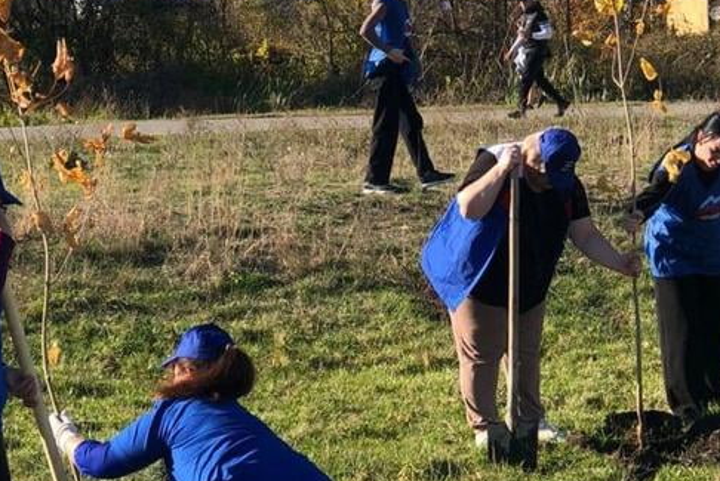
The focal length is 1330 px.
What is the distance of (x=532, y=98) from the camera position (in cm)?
1890

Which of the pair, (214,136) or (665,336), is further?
(214,136)

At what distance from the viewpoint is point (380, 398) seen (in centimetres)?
756

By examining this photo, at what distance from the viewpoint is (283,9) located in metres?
26.4

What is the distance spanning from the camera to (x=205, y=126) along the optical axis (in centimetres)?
1668

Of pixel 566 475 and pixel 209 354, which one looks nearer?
pixel 209 354

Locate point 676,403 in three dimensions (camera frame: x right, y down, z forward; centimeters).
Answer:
(160, 82, 660)

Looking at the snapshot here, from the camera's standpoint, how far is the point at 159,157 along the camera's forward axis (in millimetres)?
13993

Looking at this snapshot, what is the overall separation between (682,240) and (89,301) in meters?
4.34

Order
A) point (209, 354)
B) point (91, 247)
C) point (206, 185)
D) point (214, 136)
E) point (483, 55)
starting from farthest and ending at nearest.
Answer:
1. point (483, 55)
2. point (214, 136)
3. point (206, 185)
4. point (91, 247)
5. point (209, 354)

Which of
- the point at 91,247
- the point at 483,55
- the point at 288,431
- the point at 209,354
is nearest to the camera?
the point at 209,354

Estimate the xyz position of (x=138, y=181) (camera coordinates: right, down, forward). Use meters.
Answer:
(-2.04, -0.54, 12.43)

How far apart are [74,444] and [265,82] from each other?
2066 centimetres

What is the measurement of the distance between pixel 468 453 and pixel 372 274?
341cm

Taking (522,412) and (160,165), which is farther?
(160,165)

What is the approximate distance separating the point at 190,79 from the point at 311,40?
266cm

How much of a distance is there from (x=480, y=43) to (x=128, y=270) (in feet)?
53.6

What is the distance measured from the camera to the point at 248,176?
12368mm

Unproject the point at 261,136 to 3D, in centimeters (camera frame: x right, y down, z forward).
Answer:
(-113, -119, 1542)

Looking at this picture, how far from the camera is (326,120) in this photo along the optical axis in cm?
1850

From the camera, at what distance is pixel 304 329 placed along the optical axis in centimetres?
884

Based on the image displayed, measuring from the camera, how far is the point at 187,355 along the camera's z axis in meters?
4.23

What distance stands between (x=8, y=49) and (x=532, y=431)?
9.61 ft
